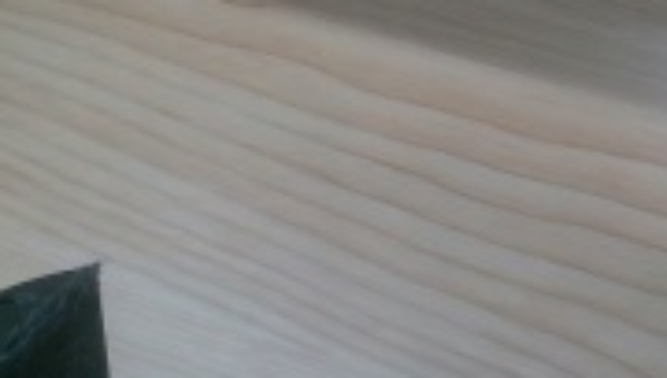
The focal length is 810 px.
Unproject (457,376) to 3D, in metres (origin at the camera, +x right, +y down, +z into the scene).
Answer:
(0.024, 0.035, 0.149)

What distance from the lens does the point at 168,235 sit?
178 mm

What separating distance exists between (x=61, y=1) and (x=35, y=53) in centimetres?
2.1

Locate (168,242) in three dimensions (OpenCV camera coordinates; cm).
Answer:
(-3.5, 1.2, 17.6)

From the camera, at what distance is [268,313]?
163 millimetres

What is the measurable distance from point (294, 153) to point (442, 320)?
0.06 m

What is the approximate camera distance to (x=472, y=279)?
0.16 metres

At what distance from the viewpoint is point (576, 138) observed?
0.598ft

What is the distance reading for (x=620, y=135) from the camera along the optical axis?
0.18 m

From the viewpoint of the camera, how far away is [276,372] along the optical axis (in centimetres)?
15.4

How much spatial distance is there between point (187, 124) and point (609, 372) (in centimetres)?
11.3

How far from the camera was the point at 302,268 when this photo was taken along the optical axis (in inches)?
6.63

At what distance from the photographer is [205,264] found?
17.2 centimetres

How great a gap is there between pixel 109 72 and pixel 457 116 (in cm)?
9.0

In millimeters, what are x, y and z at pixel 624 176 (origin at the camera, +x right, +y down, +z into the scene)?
(65, -3, 174)

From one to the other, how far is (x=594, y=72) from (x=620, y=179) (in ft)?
0.11

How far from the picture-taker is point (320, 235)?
0.569ft

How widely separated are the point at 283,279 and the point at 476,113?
0.06m
